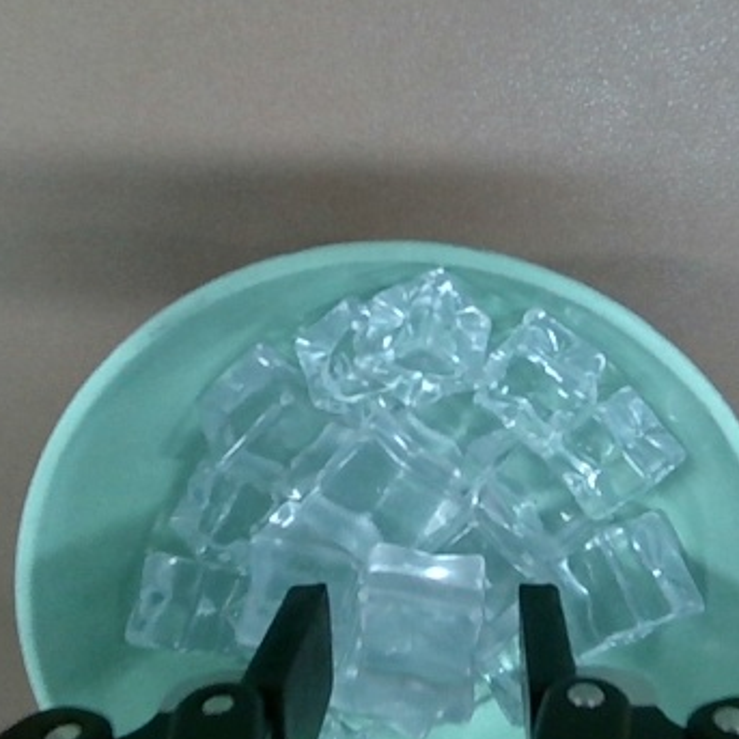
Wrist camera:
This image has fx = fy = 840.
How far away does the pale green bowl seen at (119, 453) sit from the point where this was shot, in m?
The pale green bowl seen at (119, 453) sits about 0.154 meters away.
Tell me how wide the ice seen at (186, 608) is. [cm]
My estimate is 2.1 centimeters.
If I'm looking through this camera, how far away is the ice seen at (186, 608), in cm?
Close to 16.9 centimeters.
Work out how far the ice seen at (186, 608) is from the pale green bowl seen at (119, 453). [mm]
About 38 millimeters, straight-line.
